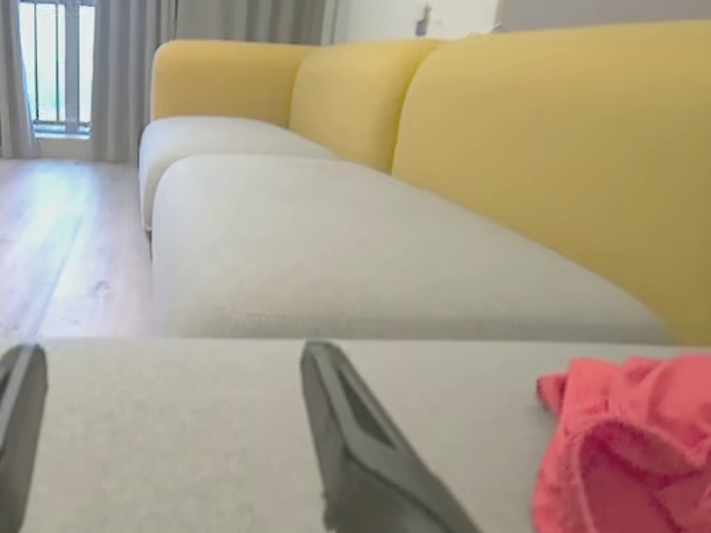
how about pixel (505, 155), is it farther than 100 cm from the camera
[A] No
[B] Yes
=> B
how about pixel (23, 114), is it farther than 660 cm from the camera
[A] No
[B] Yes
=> A
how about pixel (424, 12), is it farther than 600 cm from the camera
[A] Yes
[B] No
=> B
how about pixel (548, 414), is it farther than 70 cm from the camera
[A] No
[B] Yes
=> A
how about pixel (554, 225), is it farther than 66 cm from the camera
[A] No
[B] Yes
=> B
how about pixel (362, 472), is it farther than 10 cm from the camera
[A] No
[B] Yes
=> A
